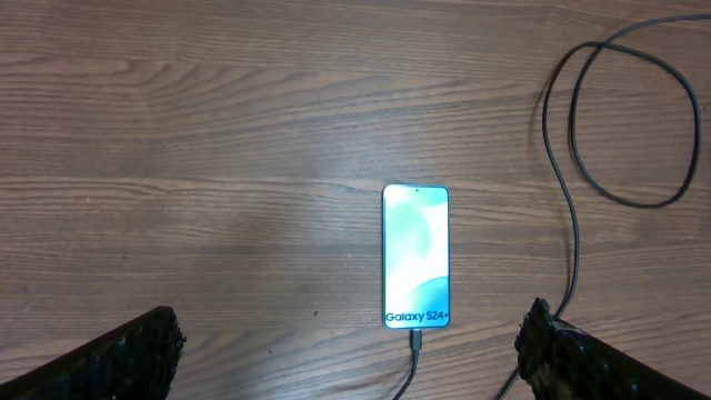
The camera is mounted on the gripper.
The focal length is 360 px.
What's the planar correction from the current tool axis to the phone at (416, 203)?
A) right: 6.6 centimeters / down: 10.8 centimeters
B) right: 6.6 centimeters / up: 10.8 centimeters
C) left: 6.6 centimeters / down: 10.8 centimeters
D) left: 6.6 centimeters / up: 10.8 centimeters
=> A
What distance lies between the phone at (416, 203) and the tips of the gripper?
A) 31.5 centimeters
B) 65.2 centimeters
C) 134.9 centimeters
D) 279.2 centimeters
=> A
